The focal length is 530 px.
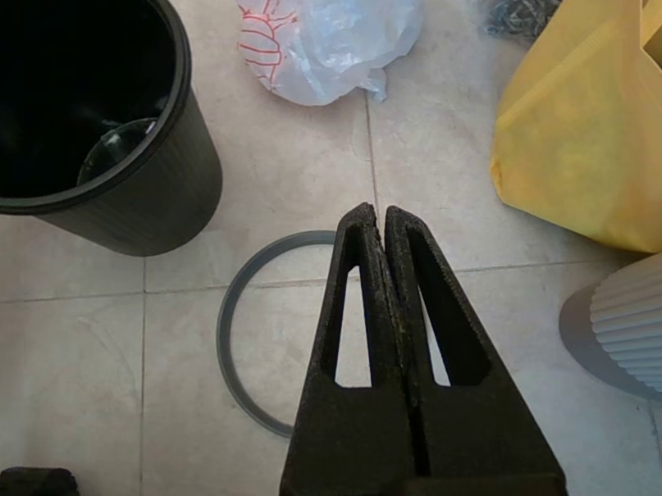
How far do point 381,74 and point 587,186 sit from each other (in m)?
0.302

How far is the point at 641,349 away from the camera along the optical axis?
0.497 meters

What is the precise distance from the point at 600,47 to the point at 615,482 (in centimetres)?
48.3

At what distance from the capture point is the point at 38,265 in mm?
682

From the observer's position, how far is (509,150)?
638 millimetres

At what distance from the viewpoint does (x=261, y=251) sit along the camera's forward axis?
2.210 feet

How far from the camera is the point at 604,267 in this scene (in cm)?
66.2

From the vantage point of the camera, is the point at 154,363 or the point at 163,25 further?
the point at 154,363

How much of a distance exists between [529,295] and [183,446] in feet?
1.499

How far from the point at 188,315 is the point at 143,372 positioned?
0.279 ft

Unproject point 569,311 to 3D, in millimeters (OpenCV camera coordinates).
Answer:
(284, 76, 619)

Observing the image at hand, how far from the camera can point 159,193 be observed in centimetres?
50.1

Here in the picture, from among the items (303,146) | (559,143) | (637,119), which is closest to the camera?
(637,119)

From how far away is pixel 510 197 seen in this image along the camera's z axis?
0.650 m

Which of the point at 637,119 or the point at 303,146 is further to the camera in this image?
the point at 303,146

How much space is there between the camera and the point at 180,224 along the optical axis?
0.601 metres

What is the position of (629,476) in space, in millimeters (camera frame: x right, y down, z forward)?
(349, 268, 605)
